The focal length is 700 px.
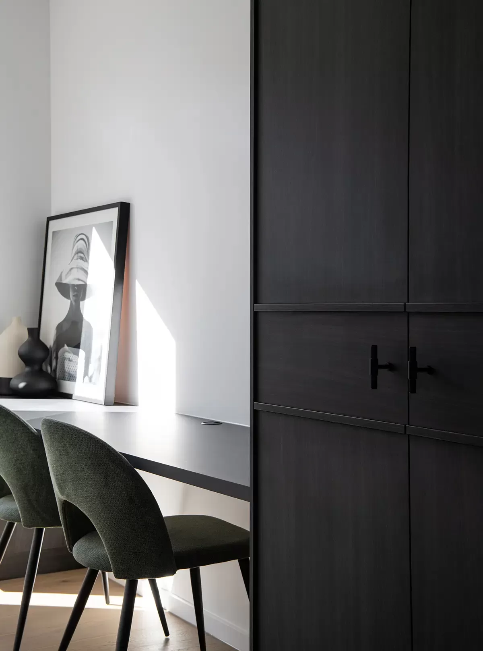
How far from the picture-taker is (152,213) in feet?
10.2

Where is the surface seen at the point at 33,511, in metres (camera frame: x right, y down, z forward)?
(-0.70, 0.62, 2.35)

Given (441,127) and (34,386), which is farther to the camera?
(34,386)

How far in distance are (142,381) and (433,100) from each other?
7.36ft

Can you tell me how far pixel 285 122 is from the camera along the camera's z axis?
1479 mm

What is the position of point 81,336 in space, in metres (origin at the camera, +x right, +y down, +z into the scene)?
(-0.80, 0.05, 3.50)

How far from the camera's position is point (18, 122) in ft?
12.8

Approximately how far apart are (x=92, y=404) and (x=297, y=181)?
2.13 metres

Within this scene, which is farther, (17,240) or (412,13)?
(17,240)

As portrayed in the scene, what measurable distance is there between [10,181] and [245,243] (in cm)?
193

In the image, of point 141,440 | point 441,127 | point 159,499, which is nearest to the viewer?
point 441,127

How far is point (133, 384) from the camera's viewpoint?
3258 millimetres

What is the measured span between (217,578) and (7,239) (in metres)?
2.23

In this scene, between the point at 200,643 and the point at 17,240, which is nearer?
the point at 200,643

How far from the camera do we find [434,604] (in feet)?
3.90

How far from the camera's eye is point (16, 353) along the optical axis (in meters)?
3.72

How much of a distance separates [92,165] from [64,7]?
3.22ft

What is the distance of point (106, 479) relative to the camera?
1815 mm

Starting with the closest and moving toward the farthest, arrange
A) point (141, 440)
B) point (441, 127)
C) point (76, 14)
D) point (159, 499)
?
point (441, 127), point (141, 440), point (159, 499), point (76, 14)

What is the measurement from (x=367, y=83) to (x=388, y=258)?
34 centimetres

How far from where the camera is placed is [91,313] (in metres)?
3.44

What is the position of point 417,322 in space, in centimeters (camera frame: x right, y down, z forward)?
(31, -1, 123)

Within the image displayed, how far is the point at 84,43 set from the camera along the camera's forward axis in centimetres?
367
